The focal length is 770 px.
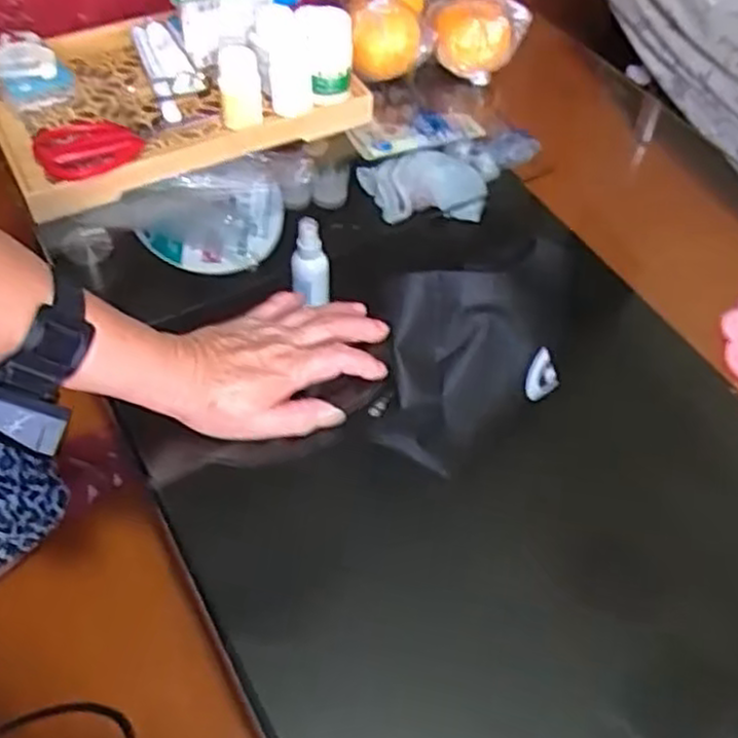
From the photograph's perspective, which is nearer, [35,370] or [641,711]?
[35,370]

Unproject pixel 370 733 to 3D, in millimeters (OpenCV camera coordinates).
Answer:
(2, 455, 962)

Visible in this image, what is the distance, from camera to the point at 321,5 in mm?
697

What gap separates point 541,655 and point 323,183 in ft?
2.026

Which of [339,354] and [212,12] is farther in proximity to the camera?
[212,12]

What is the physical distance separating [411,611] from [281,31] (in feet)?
2.324

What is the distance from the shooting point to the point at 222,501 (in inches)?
41.42

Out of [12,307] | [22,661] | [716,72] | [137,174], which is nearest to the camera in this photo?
[12,307]

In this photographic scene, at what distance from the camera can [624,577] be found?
93.5cm

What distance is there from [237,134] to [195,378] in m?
0.290

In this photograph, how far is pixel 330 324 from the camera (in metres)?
0.559

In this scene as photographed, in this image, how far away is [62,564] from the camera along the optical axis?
903 mm

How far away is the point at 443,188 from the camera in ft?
3.198

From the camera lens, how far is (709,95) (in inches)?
50.17

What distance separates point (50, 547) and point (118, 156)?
0.488 metres

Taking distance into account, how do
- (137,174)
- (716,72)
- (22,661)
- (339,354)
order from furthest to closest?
(716,72) → (22,661) → (137,174) → (339,354)

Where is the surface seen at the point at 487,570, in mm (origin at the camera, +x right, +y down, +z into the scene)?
(153, 261, 995)

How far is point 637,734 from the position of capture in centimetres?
86.2

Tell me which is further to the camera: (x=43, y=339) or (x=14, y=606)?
(x=14, y=606)

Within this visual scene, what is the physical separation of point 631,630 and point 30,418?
740mm

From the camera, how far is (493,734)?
36.38 inches

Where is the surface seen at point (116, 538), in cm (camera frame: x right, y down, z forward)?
(-30.4, 20.3, 92.8)

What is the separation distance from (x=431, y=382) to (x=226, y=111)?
0.310m
